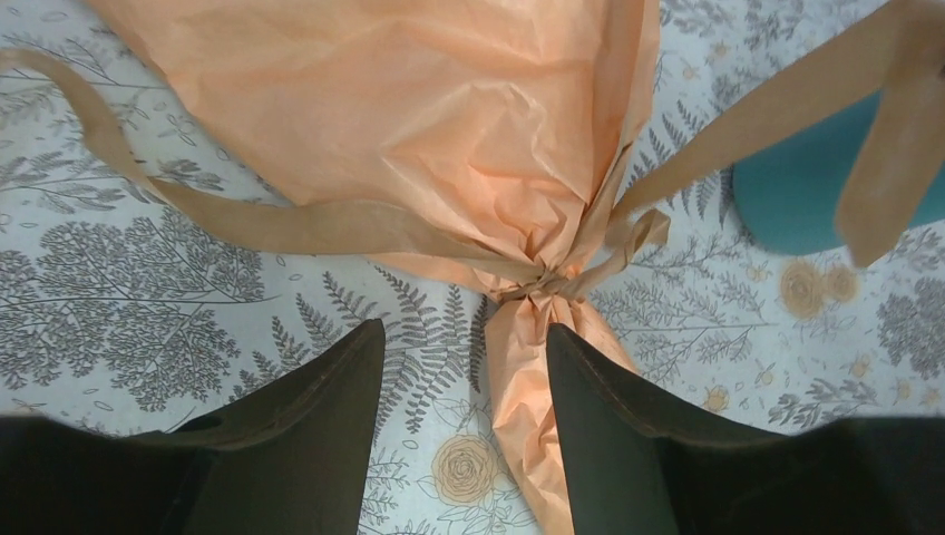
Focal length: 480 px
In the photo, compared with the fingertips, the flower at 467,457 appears lower.
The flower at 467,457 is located 6 inches from the end effector's fingertips.
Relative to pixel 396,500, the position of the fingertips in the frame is higher.
